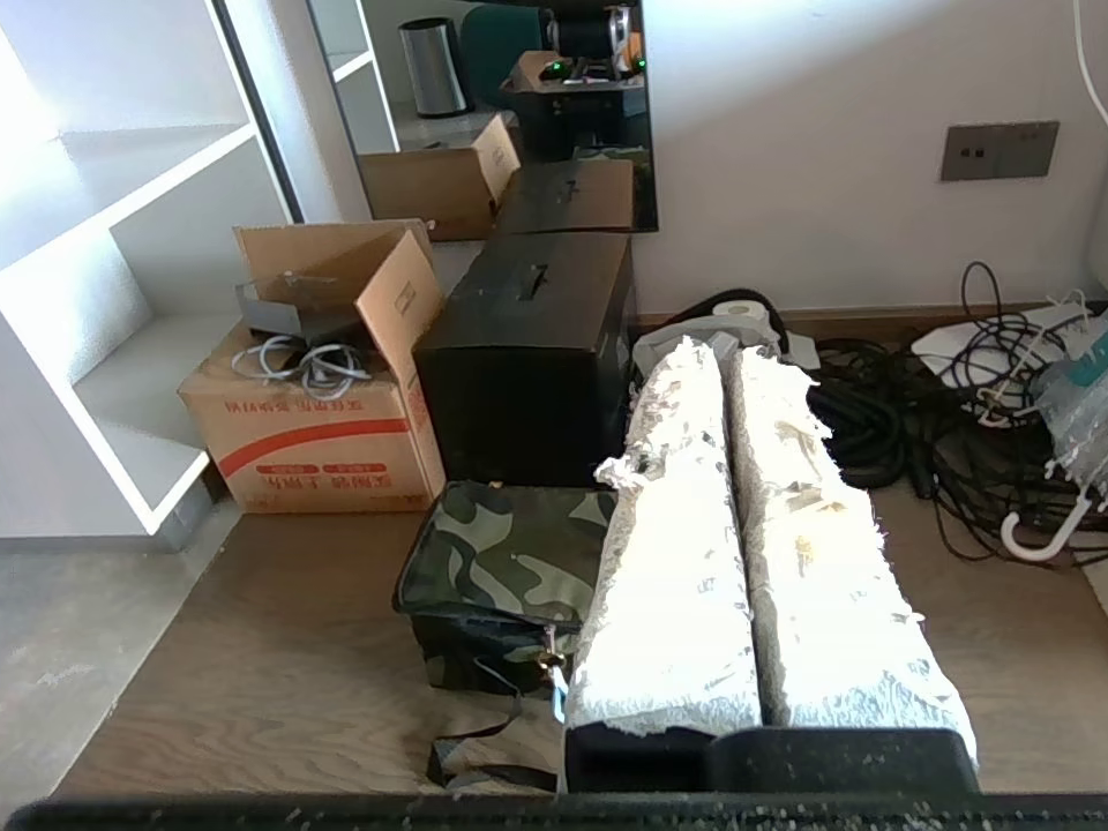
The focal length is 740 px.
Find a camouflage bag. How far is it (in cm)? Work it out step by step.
Position in the image: (498, 578)
Edges: (471, 689), (519, 487)
Apparent size = √((519 − 471)² + (689 − 487)²) = 208 px
Actual size ≈ 23.6 cm
Depth = focal length × actual size / apparent size = 740 × 23.6 / 208 = 84.0 cm
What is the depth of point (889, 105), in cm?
118.6
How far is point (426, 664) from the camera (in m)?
0.86
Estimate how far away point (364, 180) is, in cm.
129.6
